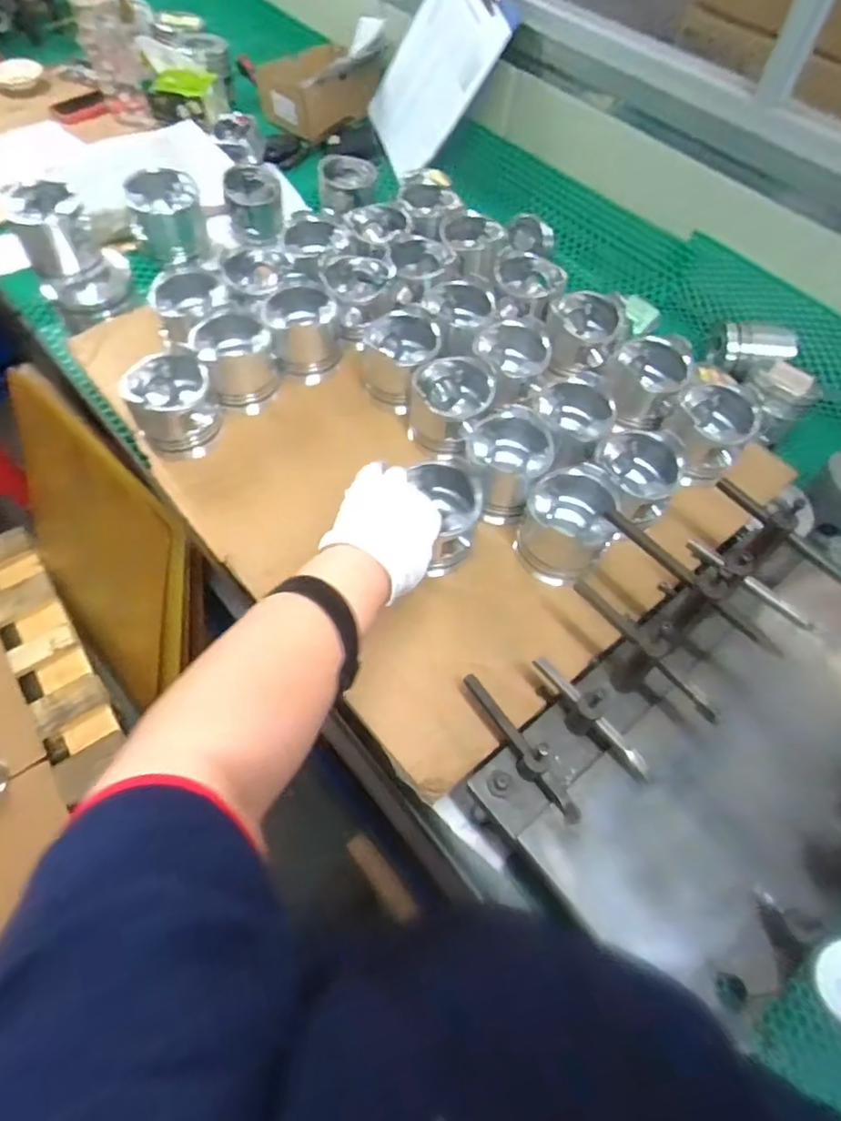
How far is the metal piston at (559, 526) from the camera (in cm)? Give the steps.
Endpoints: (565, 468), (565, 586)
Real span ≈ 12.0 cm
Span in the image = 586 - 468 = 118 px
Focal length ≈ 610 px
Depth = focal length × real span / span in the image = 610 × 12.0 / 118 = 62.0 cm
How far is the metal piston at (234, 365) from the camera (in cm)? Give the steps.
Endpoints: (211, 315), (257, 408)
Real span ≈ 12.5 cm
Span in the image = √((257 - 211)² + (408 - 315)²) = 104 px
Depth = focal length × real span / span in the image = 610 × 12.5 / 104 = 73.3 cm
